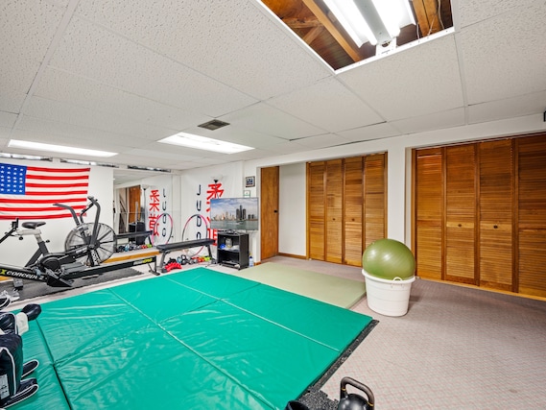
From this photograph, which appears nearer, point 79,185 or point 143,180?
point 79,185

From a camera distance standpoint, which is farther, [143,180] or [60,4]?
[143,180]

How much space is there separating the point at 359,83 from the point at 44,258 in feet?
17.1

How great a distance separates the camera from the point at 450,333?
8.81ft

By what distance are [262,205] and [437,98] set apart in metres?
4.19

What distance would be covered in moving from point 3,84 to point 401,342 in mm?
4420

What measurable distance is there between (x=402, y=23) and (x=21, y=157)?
6.80 m

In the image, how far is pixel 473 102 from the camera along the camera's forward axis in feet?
8.78

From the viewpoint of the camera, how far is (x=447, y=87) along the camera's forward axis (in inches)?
91.0

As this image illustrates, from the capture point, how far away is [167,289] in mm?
3856

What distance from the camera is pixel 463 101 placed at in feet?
8.69

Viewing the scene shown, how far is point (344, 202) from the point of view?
18.6ft

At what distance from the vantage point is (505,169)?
376 centimetres

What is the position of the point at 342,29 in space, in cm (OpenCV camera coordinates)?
(47, -118, 163)

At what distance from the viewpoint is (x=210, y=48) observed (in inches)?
63.4

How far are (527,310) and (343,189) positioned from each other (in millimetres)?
3462

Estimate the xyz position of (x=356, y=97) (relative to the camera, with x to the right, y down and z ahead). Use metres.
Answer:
(0.85, -1.10, 2.48)

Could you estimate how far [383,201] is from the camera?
5106 millimetres

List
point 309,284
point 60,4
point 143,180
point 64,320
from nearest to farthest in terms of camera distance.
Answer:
1. point 60,4
2. point 64,320
3. point 309,284
4. point 143,180

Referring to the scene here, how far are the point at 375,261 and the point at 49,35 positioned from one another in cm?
365

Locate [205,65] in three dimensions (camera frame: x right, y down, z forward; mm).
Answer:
(-512, -1060, 1823)

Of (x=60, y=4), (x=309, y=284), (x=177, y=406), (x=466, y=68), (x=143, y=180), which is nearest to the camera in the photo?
(x=60, y=4)

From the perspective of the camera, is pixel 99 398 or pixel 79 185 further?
pixel 79 185
